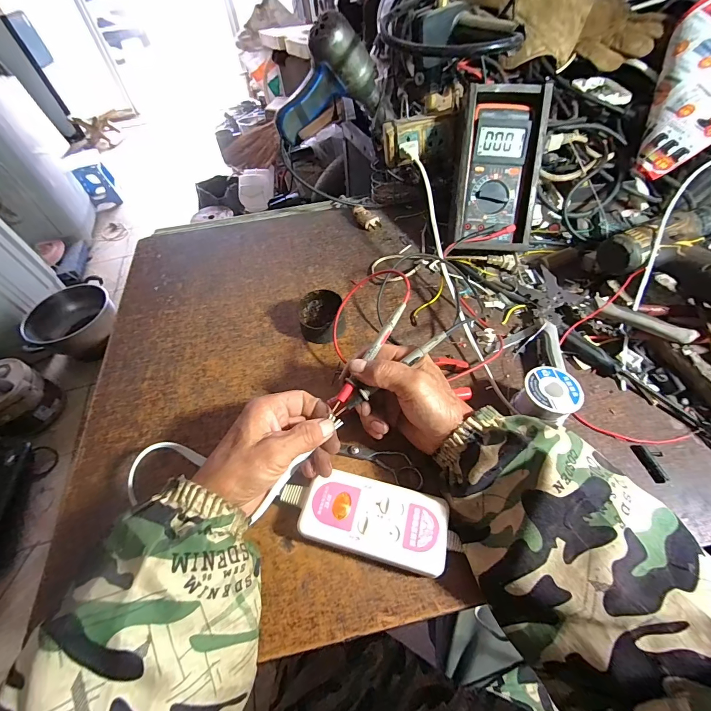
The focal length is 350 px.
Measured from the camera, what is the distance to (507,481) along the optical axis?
269 millimetres

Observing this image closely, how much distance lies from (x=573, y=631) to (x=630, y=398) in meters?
0.253

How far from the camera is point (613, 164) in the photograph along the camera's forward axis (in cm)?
53.7

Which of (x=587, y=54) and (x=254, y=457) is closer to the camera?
(x=254, y=457)

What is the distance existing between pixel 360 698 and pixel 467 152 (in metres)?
0.750

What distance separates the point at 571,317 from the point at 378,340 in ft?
0.929

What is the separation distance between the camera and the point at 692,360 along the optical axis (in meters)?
0.374

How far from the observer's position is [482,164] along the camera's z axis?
48.0 centimetres

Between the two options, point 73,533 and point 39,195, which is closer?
point 73,533

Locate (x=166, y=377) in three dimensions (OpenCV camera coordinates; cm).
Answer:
(-22.7, 2.6, 41.5)

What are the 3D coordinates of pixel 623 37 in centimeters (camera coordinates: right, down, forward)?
(43.3, -51.5, 55.9)

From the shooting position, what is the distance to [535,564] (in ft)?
0.792

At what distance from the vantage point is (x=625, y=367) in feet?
1.311

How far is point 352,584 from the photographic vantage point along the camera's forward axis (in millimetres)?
289

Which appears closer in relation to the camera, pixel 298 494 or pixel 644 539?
pixel 644 539

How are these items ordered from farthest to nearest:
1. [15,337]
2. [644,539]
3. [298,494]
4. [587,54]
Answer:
[15,337] > [587,54] > [298,494] > [644,539]

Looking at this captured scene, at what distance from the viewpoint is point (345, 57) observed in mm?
444

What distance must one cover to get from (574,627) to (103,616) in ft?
0.997

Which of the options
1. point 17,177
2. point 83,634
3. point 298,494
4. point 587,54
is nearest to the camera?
point 83,634

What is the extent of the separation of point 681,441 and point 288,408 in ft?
1.298

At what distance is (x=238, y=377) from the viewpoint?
0.413m

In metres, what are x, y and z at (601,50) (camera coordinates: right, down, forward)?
(0.400, -0.496, 0.562)

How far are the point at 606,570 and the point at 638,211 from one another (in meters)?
0.588
